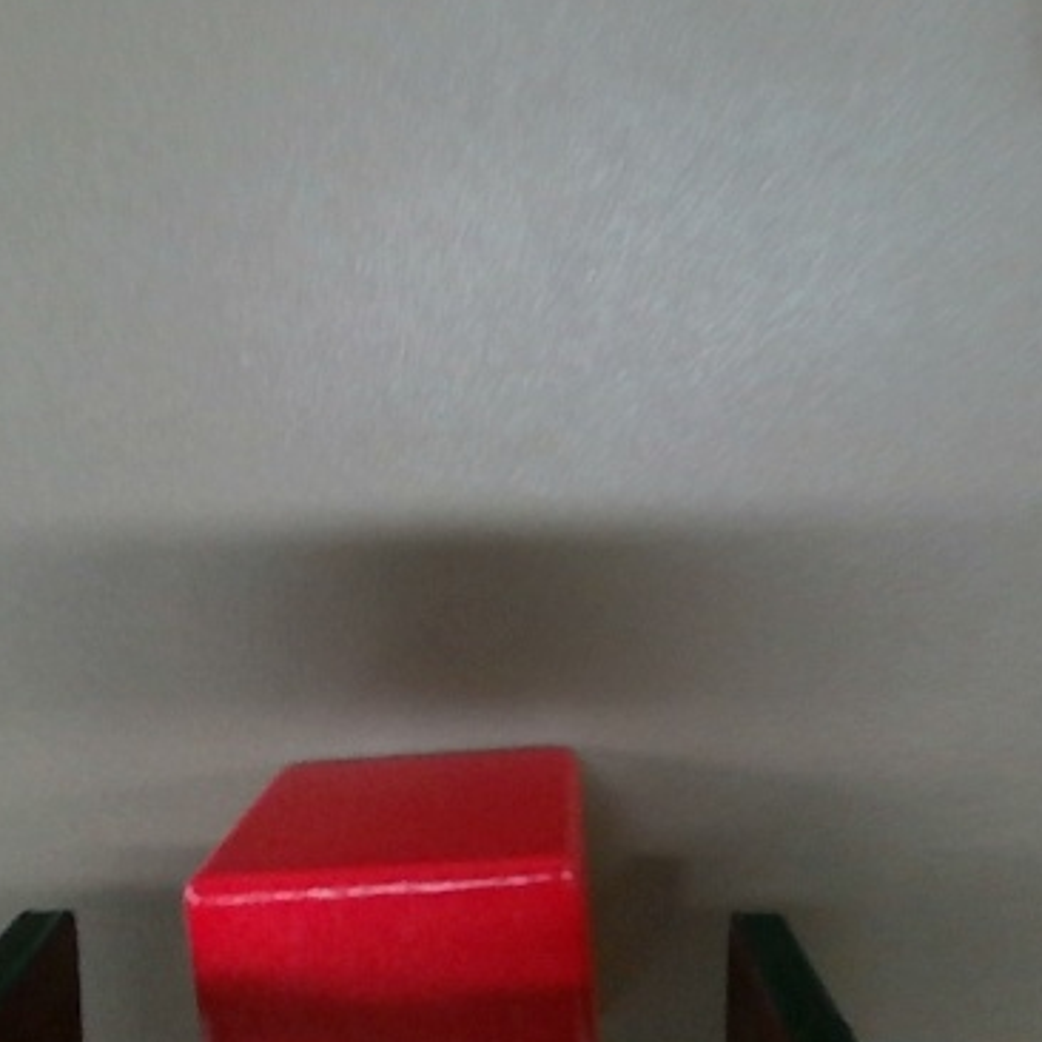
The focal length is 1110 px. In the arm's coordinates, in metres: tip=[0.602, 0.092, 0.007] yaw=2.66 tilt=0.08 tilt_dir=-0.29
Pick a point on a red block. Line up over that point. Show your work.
Red block: pixel (385, 966)
Going straight down, the gripper lands at: (406, 939)
Error right in the picture ≈ 0.003 m
Error up in the picture ≈ 0.014 m (measured parallel to the ground, though from here the point appears below the landing spot)
Picture right, in the arm's axes = (cos(yaw), sin(yaw)) = (cos(2.66), sin(2.66)) = (-0.886, 0.463)
Picture up, in the arm's axes = (-sin(yaw), cos(yaw)) = (-0.463, -0.886)
Move = error right · picture right + error up · picture up = 0.003 · (-0.886, 0.463) + 0.014 · (-0.463, -0.886) = (-0.009, -0.011) m
Goal = tip + move = (0.602, 0.092) + (-0.009, -0.011) = (0.593, 0.081) m
Length of the move = √((-0.009)² + (-0.011)²) = 0.014 m
Lined up before the move (within 0.02 m)? 0.014 < 0.02, so yes
